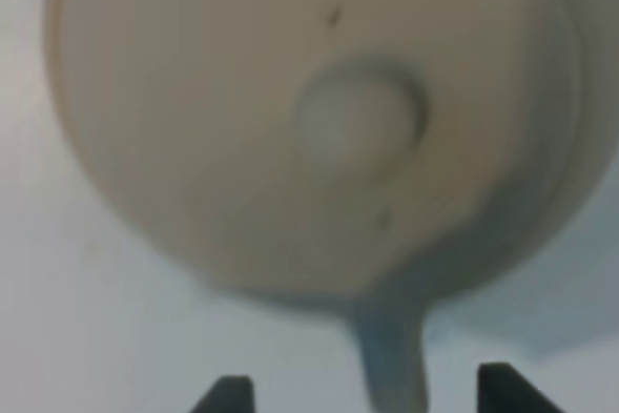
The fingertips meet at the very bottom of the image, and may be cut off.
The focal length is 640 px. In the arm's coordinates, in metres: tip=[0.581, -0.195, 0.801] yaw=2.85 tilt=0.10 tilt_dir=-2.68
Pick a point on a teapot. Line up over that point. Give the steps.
Teapot: pixel (316, 133)
Going straight down, the gripper lands at: (328, 295)
Error right in the image ≈ -0.003 m
Error up in the image ≈ 0.042 m
Image right, in the arm's axes = (cos(yaw), sin(yaw)) = (cos(2.85), sin(2.85)) = (-0.958, 0.287)
Image up, in the arm's axes = (-sin(yaw), cos(yaw)) = (-0.287, -0.958)
Move = error right × image right + error up × image up = -0.003 × (-0.958, 0.287) + 0.042 × (-0.287, -0.958) = (-0.009, -0.041) m
Target = tip + move = (0.581, -0.195) + (-0.009, -0.041) = (0.572, -0.236) m
Distance to move = √((-0.009)² + (-0.041)²) = 0.042 m
Lined up before the move (within 0.02 m)? 0.042 ≥ 0.02, so no
